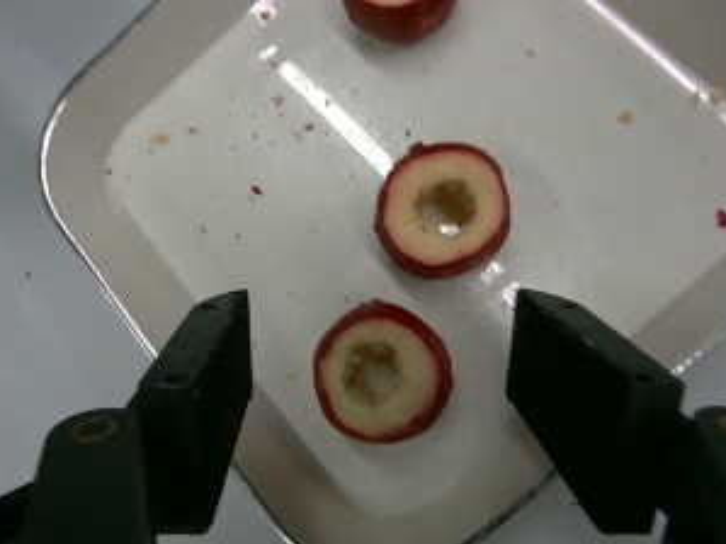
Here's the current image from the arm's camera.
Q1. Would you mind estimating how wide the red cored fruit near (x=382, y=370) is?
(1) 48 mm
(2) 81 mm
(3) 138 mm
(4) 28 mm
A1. (4) 28 mm

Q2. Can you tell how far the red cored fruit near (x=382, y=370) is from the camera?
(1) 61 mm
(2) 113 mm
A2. (2) 113 mm

